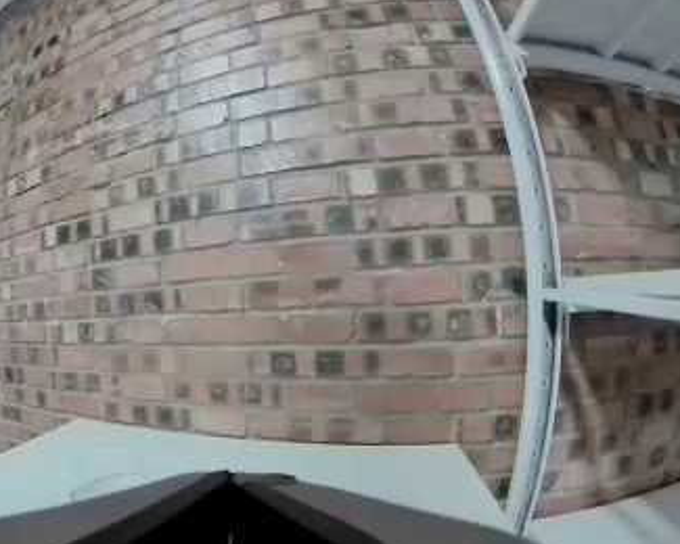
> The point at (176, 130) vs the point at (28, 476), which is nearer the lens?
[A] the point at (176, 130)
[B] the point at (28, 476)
B
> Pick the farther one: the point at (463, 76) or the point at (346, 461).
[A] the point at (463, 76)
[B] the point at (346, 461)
A
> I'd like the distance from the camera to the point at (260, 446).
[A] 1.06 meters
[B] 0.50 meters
B
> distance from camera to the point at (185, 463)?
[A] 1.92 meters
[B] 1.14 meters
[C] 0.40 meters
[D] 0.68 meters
C
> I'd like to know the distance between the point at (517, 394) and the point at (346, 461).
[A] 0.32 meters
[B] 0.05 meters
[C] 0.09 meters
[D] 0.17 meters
A
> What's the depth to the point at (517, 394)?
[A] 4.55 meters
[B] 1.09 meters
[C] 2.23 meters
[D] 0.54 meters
D
